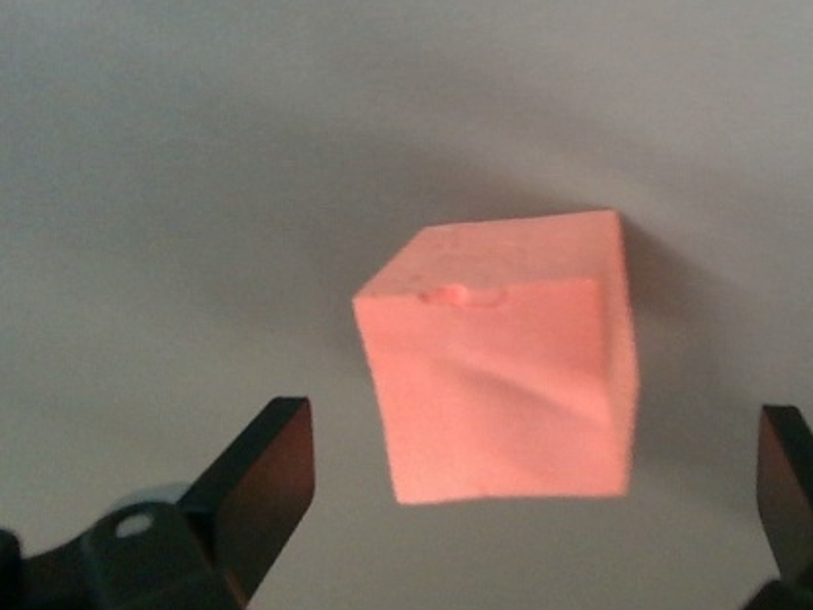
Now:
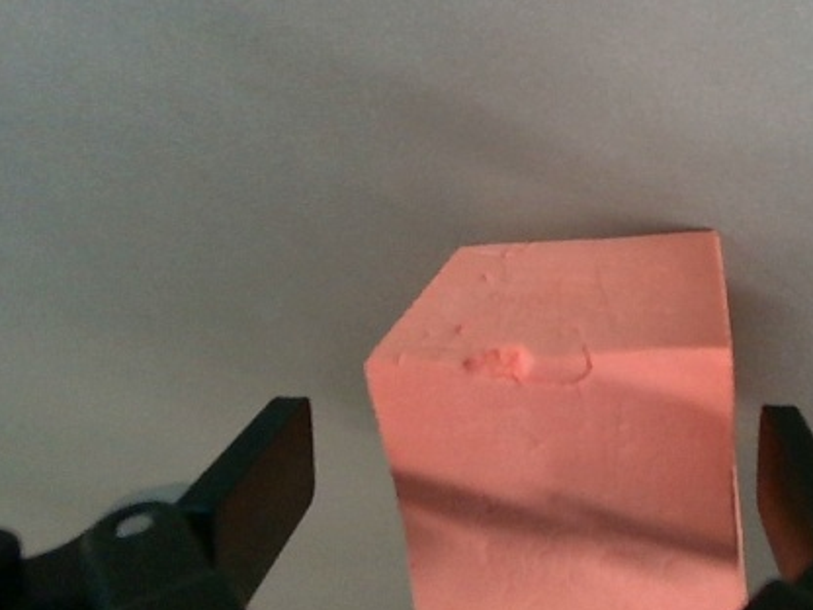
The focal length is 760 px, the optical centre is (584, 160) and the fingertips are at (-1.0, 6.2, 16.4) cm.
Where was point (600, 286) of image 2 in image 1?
[523, 248]
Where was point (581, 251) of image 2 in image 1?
[512, 226]
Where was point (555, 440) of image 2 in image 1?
[485, 348]
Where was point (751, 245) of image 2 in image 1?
[645, 220]
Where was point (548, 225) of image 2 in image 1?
[490, 207]
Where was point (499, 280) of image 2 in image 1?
[451, 246]
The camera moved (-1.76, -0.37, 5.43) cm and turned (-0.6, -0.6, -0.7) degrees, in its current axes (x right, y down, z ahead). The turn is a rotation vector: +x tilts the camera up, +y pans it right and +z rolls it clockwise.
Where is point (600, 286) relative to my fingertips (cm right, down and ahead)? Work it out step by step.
In image 1: (523, 248)
Lens distortion: small
With the camera's turn undone = (523, 248) rotated by (0.6, 0.6, 0.7) degrees = (530, 239)
Shift in x = 530 - 600 = -70 px
Pixels from centre = 530 - 584 = -54 px
Depth = (focal length * move right - pixels from centre * move ahead) / shift = (760 * (-1.76) - (-54) * 5.43) / (-70) = (-1337.6 - (-293.22)) / (-70) = -1044.38 / (-70) = 14.9 cm
Right of the camera = (x - centre x) * depth / focal length = (600 - 584) * 14.9 / 760 = 0.3 cm
Down from the camera = (y - centre y) * depth / focal length = (286 - 160) * 14.9 / 760 = 2.5 cm
From the fingertips = (right, down, depth) - fingertips = (0.3, 2.5, 14.9) - (-1.0, 6.2, 16.4) = (1.3, -3.7, -1.5) cm
Between the fingers? no
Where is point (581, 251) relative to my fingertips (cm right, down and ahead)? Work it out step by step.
In image 1: (512, 226)
Lens distortion: small
With the camera's turn undone = (512, 226) rotated by (0.6, 0.6, 0.7) degrees = (519, 217)
Shift in x = 519 - 581 = -62 px
Pixels from centre = 519 - 584 = -65 px
Depth = (focal length * move right - pixels from centre * move ahead) / shift = (760 * (-1.76) - (-65) * 5.43) / (-62) = (-1337.6 - (-352.95)) / (-62) = -984.65 / (-62) = 15.9 cm
Right of the camera = (x - centre x) * depth / focal length = (581 - 584) * 15.9 / 760 = -0.1 cm
Down from the camera = (y - centre y) * depth / focal length = (251 - 160) * 15.9 / 760 = 1.9 cm
From the fingertips = (right, down, depth) - fingertips = (-0.1, 1.9, 15.9) - (-1.0, 6.2, 16.4) = (0.9, -4.3, -0.5) cm
Between the fingers? no
